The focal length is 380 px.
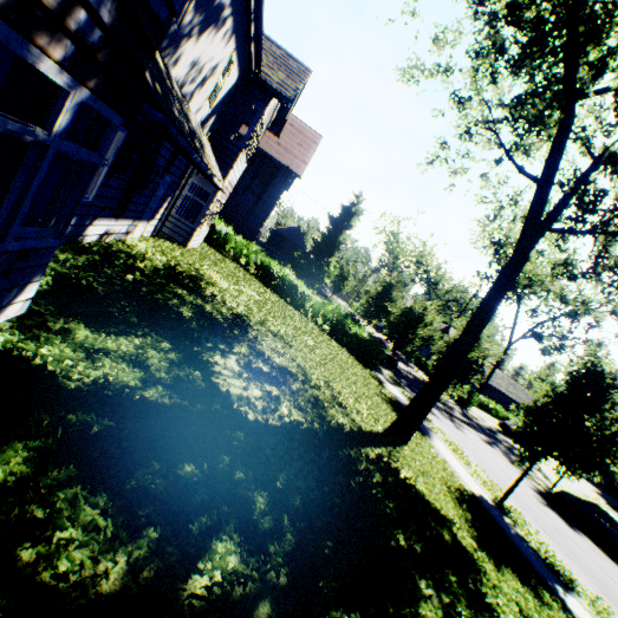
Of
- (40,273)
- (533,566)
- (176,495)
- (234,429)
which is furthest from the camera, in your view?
(533,566)

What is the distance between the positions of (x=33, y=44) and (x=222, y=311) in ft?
27.8

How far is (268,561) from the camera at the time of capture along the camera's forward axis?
351 centimetres

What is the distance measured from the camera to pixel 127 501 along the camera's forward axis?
121 inches

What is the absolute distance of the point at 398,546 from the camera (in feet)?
18.8

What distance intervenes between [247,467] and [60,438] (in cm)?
217

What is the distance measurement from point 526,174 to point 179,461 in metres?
13.9

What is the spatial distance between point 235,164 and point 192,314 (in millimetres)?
8462

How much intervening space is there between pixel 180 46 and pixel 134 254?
15.7 feet

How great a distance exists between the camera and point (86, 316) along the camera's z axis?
5422mm

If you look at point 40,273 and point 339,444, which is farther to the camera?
point 339,444

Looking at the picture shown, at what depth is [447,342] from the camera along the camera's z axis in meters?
22.8

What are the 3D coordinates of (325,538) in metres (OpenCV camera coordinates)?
(0.20, 2.85, 4.57)

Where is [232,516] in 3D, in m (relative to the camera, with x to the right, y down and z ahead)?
(-0.77, 2.07, 3.61)

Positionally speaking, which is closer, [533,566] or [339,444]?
[339,444]

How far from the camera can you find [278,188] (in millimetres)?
27351

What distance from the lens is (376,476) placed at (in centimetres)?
777

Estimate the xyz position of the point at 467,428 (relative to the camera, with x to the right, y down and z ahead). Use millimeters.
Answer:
(11702, 8964, 28457)

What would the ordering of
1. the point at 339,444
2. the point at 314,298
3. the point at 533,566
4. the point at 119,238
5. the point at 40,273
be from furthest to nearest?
1. the point at 314,298
2. the point at 533,566
3. the point at 119,238
4. the point at 339,444
5. the point at 40,273

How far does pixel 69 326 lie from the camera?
4.73 meters

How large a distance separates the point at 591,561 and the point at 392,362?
18.1 meters

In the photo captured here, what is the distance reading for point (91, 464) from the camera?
10.1 ft

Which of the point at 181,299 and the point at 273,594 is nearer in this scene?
the point at 273,594
